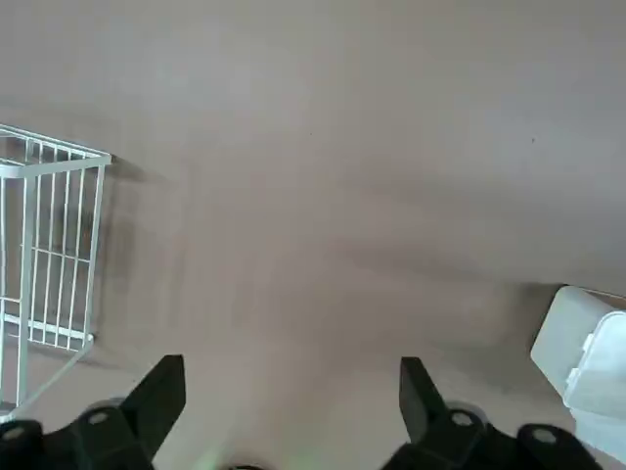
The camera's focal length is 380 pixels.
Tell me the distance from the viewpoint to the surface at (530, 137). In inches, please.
Approximately 19.9 in.
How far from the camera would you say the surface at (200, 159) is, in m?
The surface at (200, 159) sits about 0.528 m away.
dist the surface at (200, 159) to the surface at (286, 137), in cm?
About 12.4 cm, straight-line.
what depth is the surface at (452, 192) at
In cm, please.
The surface at (452, 192) sits about 53.1 cm away.
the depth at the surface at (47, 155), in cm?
The depth is 52.5 cm.
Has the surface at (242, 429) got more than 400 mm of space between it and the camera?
Yes
